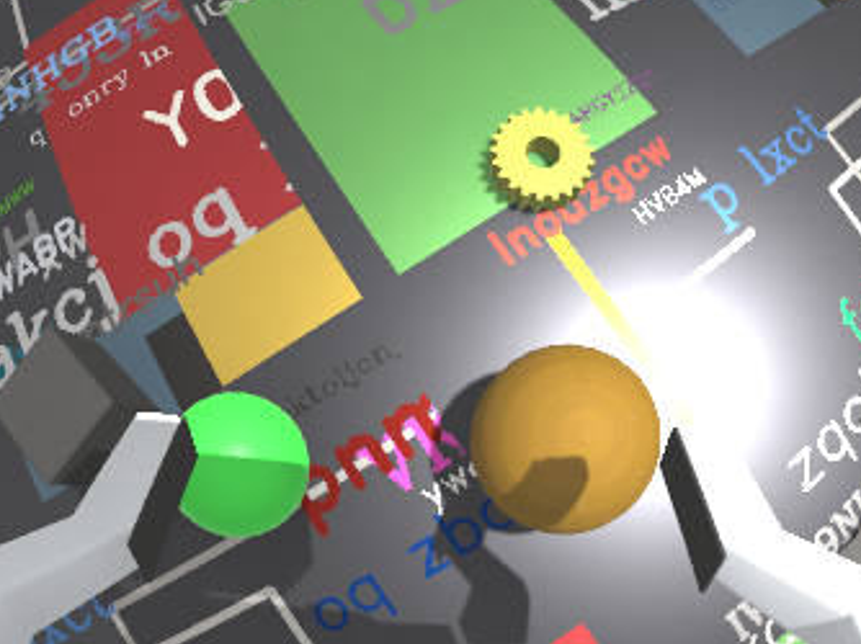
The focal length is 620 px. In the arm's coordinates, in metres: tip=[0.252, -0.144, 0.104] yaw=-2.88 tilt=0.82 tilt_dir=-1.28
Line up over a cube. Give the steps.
Cube: pixel (68, 408)
Spot straight below the gripper: (437, 452)
Error right in the picture: about -0.101 m
Error up in the picture: about 0.004 m
Picture right, in the arm's axes = (cos(yaw), sin(yaw)) = (cos(-2.88), sin(-2.88)) = (-0.966, -0.259)
Picture up, in the arm's axes = (-sin(yaw), cos(yaw)) = (0.259, -0.966)
Move = error right * picture right + error up * picture up = -0.101 * (-0.966, -0.259) + 0.004 * (0.259, -0.966) = (0.099, 0.022) m
New position = tip + move = (0.252, -0.144) + (0.099, 0.022) = (0.351, -0.122) m
Distance to move = sqrt(0.099^2 + 0.022^2) = 0.101 m
Lined up before the move (within 0.02 m)? 0.101 >= 0.02, so no
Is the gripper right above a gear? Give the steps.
Gear: pixel (550, 142)
Spot straight below the gripper: (437, 452)
Error right in the picture: about 0.035 m
Error up in the picture: about 0.096 m
Picture right, in the arm's axes = (cos(yaw), sin(yaw)) = (cos(-2.88), sin(-2.88)) = (-0.966, -0.259)
Picture up, in the arm's axes = (-sin(yaw), cos(yaw)) = (0.259, -0.966)
Move = error right * picture right + error up * picture up = 0.035 * (-0.966, -0.259) + 0.096 * (0.259, -0.966) = (-0.009, -0.102) m
New position = tip + move = (0.252, -0.144) + (-0.009, -0.102) = (0.243, -0.246) m
Distance to move = sqrt((-0.009)^2 + (-0.102)^2) = 0.102 m
Lined up (within 0.02 m)? 0.102 >= 0.02, so no
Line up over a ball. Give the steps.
Ball: pixel (565, 439)
Spot straight below the gripper: (437, 452)
Error right in the picture: about 0.027 m
Error up in the picture: about 0.002 m
Picture right, in the arm's axes = (cos(yaw), sin(yaw)) = (cos(-2.88), sin(-2.88)) = (-0.966, -0.259)
Picture up, in the arm's axes = (-sin(yaw), cos(yaw)) = (0.259, -0.966)
Move = error right * picture right + error up * picture up = 0.027 * (-0.966, -0.259) + 0.002 * (0.259, -0.966) = (-0.026, -0.009) m
New position = tip + move = (0.252, -0.144) + (-0.026, -0.009) = (0.226, -0.153) m
Distance to move = sqrt((-0.026)^2 + (-0.009)^2) = 0.028 m
Lined up before the move (within 0.02 m)? 0.028 >= 0.02, so no
